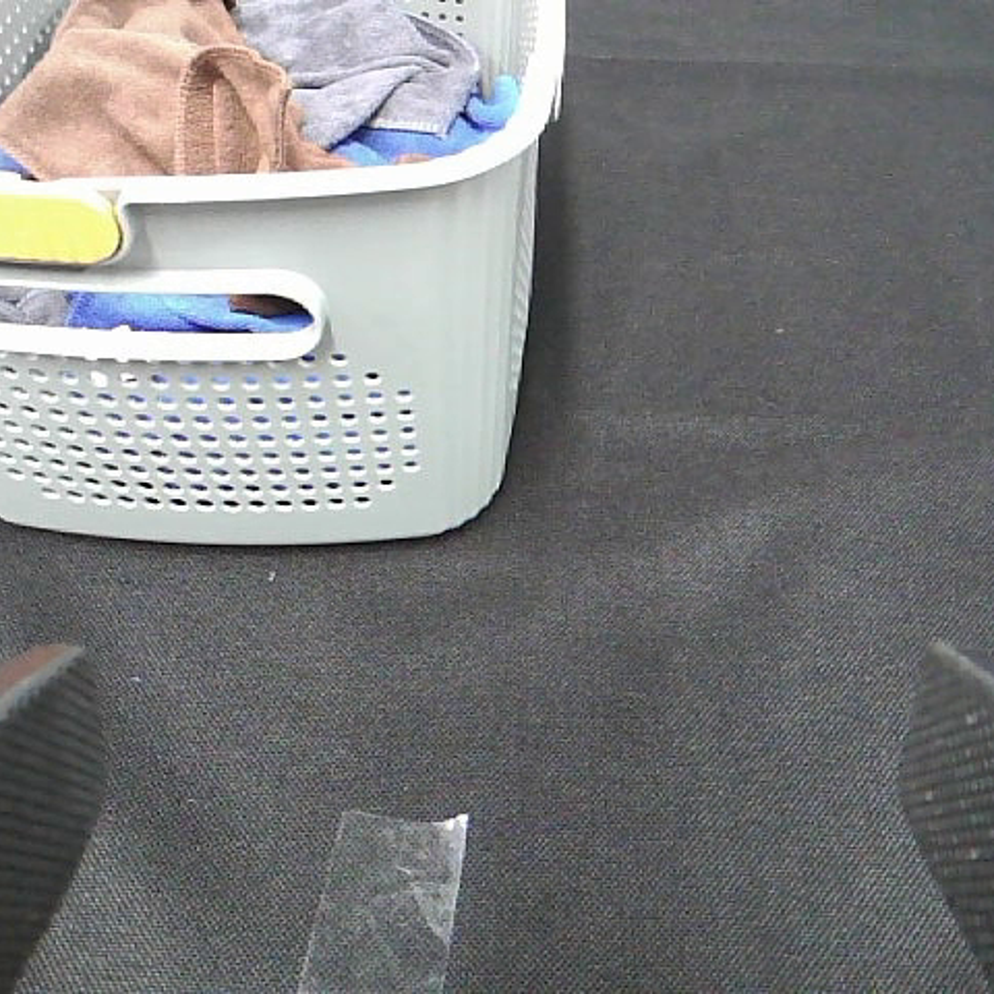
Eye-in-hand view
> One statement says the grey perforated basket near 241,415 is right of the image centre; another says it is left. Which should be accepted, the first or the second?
the second
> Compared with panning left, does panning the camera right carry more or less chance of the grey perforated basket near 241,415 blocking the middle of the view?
less
